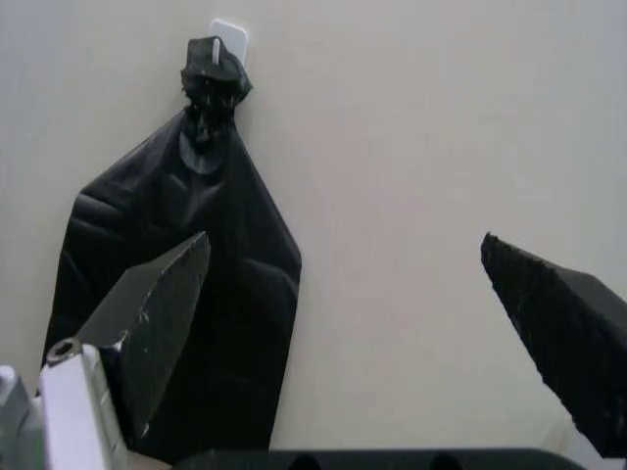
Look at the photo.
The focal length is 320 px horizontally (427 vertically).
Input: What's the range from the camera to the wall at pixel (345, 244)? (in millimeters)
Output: 421 mm
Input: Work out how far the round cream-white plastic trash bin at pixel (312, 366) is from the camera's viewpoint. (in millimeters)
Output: No round cream-white plastic trash bin in view, so I can't say.
